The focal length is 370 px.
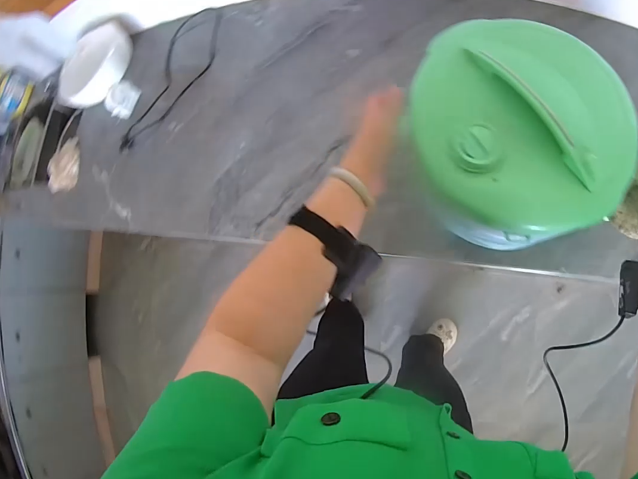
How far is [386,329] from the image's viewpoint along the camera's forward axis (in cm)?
143.4

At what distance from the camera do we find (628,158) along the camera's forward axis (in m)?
0.287

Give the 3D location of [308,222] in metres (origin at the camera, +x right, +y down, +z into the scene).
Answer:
(-0.011, -0.017, 0.366)

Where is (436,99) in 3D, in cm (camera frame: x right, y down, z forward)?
(11.5, -15.0, 35.4)

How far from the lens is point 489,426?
123.5 cm

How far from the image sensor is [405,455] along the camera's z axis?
189 mm

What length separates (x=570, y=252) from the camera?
520mm

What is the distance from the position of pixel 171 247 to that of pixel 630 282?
1900 mm

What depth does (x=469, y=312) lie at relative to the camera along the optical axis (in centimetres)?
132.2

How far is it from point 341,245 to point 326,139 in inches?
14.84

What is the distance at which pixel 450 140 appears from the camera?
1.133 feet

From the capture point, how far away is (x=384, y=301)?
4.700 ft

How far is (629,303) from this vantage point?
309 mm

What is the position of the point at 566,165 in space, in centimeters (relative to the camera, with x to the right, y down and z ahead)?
(24.6, -8.2, 30.8)
